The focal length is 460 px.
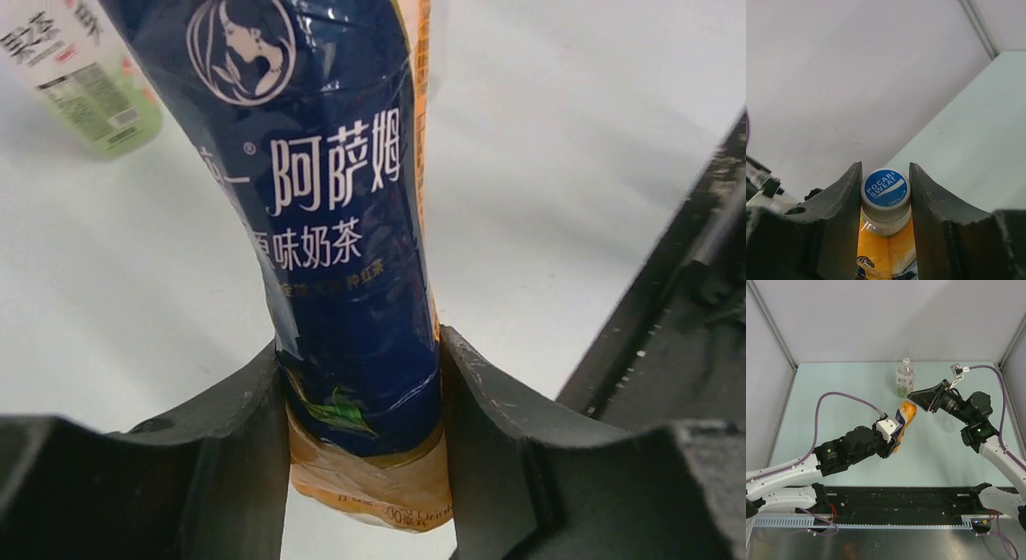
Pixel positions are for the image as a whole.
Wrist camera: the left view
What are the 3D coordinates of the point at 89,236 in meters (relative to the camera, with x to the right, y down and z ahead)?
(-0.267, -0.044, 0.418)

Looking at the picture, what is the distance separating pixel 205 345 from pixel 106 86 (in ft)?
0.761

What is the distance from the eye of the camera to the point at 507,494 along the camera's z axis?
0.070m

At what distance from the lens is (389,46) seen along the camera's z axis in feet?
0.236

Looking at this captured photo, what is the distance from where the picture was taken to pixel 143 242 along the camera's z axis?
1.355 feet

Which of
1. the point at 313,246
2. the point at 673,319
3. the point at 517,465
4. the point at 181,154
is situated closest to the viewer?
the point at 517,465

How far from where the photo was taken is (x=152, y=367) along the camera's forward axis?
0.377 meters

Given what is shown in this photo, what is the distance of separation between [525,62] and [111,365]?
481 millimetres

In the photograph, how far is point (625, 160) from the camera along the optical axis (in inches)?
16.49

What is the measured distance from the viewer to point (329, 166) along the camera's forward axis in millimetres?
76

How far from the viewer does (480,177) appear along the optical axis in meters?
0.419

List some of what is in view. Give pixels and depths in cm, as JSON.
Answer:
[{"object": "tilted milk-tea bottle", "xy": [338, 234], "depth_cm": 8.4}]

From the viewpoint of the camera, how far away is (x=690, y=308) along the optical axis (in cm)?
36.9

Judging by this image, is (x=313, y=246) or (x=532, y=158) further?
(x=532, y=158)

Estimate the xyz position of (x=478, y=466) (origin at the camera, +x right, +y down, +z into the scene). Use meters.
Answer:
(0.020, 0.036, 0.090)

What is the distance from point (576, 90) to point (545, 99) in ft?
0.107

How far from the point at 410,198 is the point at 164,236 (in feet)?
1.261

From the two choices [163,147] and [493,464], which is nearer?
[493,464]
